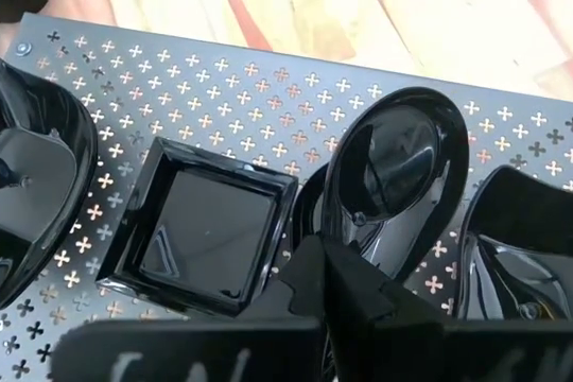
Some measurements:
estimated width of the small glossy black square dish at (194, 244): 2.5 inches
